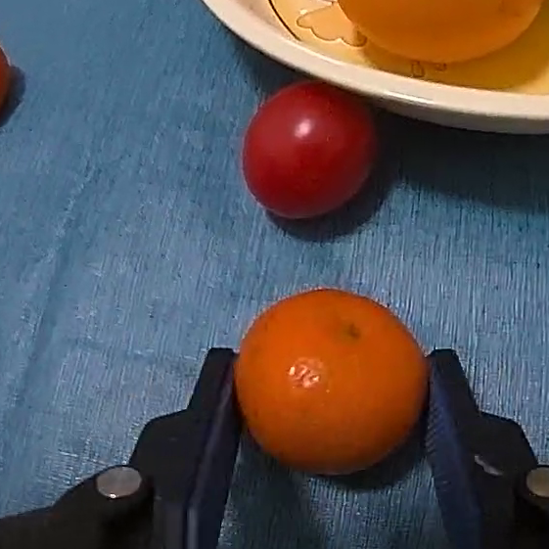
Ignore everything else; how wide is the orange at pixel x=328, y=376 in centimeters? A rough figure will do.
4 cm
Measure the orange at pixel x=328, y=376 to the blue cloth at pixel x=34, y=288, straight line. (Unit: centimeters) A rough figure will do.
10 cm
Let me know the depth of the blue cloth at pixel x=34, y=288. (Unit: centimeters) A rough figure will do.
16 cm
